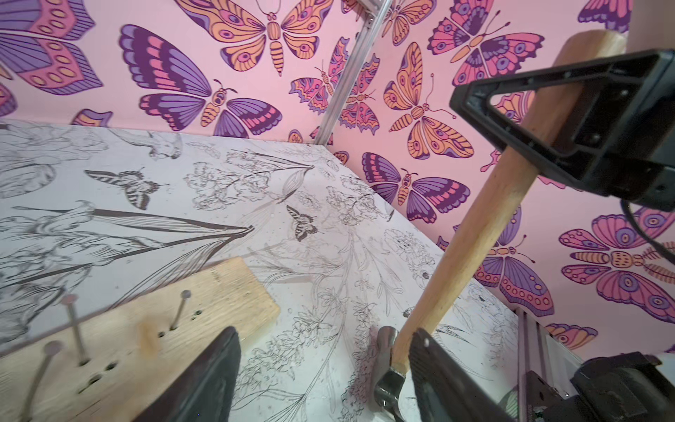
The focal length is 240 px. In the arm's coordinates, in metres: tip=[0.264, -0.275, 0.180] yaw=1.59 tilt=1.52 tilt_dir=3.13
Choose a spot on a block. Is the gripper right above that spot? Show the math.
Block: pixel (146, 329)
Where the gripper would land: below the image
Offset right in the image ≈ -0.095 m
Offset up in the image ≈ 0.059 m
Image right, in the arm's axes = (cos(yaw), sin(yaw)) = (cos(1.59), sin(1.59)) = (-0.019, 1.000)
Image up, in the arm's axes = (-sin(yaw), cos(yaw)) = (-1.000, -0.019)
Move = offset right × image right + offset up × image up = -0.095 × (-0.019, 1.000) + 0.059 × (-1.000, -0.019) = (-0.057, -0.096) m
New position = tip + move = (0.264, -0.275) + (-0.057, -0.096) = (0.207, -0.371) m
Distance to move = √((-0.057)² + (-0.096)²) = 0.112 m
Lined up (within 0.02 m)? 0.112 ≥ 0.02, so no
